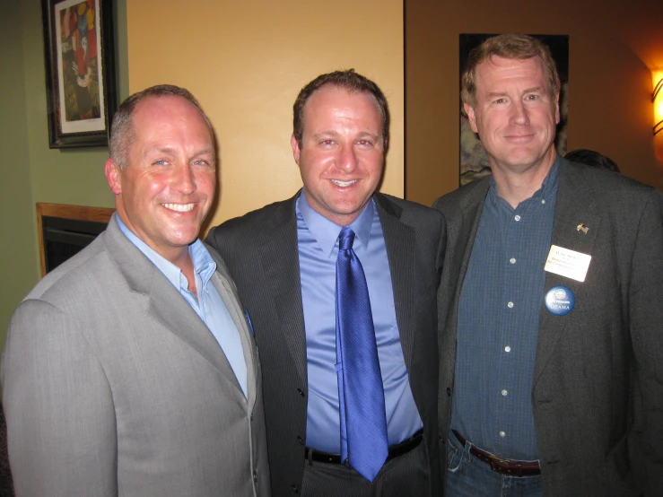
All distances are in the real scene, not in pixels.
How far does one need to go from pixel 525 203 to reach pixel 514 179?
0.35 feet

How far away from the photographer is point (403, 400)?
5.61ft

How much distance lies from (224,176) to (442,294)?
129 centimetres

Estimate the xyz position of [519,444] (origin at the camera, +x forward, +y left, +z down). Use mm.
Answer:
(1650, -695, 727)

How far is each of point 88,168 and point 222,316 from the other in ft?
6.77

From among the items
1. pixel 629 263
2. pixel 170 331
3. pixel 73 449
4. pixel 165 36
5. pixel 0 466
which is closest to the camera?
pixel 73 449

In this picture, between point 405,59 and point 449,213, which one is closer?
point 449,213

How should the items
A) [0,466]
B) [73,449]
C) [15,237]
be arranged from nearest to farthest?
[73,449], [0,466], [15,237]

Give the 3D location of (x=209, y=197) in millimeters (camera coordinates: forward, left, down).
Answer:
(1484, 407, -169)

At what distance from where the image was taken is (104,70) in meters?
2.59

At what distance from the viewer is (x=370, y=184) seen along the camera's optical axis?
1762mm

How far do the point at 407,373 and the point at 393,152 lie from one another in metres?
1.24

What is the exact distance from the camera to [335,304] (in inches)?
66.5

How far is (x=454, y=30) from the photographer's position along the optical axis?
4.80 m

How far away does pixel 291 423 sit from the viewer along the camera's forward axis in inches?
63.9

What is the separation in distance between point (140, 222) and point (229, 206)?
3.54 feet

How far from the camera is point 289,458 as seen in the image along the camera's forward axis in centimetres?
162

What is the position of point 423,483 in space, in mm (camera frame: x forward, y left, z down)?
(1698, -349, 898)

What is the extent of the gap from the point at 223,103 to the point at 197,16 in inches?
17.4

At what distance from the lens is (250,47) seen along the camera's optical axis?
2312mm

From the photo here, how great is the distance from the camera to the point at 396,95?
2.34m

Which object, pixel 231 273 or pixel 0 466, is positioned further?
pixel 0 466

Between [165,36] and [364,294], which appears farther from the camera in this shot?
[165,36]
